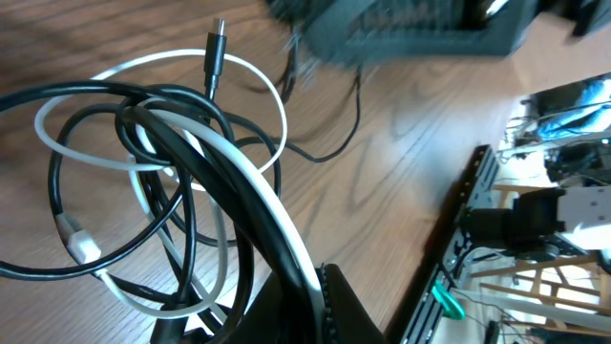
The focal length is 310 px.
- is the camera less than 10cm away from the point at [263, 138]
True or false?
- False.
- Report the depth value at the point at [215, 65]. A rough figure will do. Reply in plain English.
- It's about 15cm away.
- At what distance from the camera does the point at [358, 287] appear? A rough figure will do. Reply in plain English.
- Roughly 38cm.
- Which one is more distant from the lens: the point at [344, 17] or the point at [326, 200]? Reply in plain English.
- Probably the point at [326, 200].
- what is distance of the point at [597, 114] to the camera
A rough figure will do. Reply in plain English.
- Approximately 253cm.
